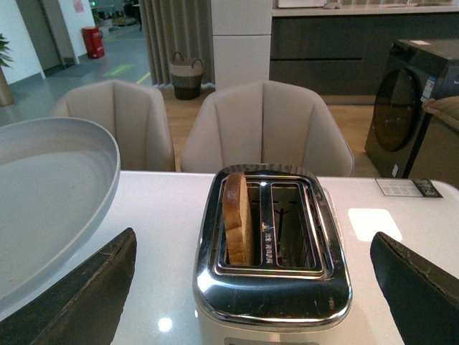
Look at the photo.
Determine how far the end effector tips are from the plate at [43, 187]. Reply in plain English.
From the end effector fingertips to the plate at [43, 187] it is 21.8 centimetres.

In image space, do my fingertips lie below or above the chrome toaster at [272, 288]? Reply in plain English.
The fingertips appear above the chrome toaster at [272, 288] in the picture.

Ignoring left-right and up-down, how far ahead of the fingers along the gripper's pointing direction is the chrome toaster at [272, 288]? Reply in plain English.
Measured along the approach axis, the fingertips are short of the chrome toaster at [272, 288] by 9.6 centimetres.

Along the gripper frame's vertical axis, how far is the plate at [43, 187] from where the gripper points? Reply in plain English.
The up/down move of the end effector in its own frame that lines it up with the plate at [43, 187] is 5.9 centimetres down.

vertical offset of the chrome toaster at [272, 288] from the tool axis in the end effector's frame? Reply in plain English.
The vertical component of the chrome toaster at [272, 288]'s offset from the gripper axis, in the wrist image, is 14.6 centimetres down.

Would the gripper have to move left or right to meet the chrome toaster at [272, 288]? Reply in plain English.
In the photo, the chrome toaster at [272, 288] is found to the right of the gripper.

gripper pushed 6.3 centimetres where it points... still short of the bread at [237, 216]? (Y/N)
Y

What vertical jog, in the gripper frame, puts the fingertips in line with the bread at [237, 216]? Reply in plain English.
The up/down offset of the bread at [237, 216] from the tool axis, in the end effector's frame, is 11.2 centimetres down.

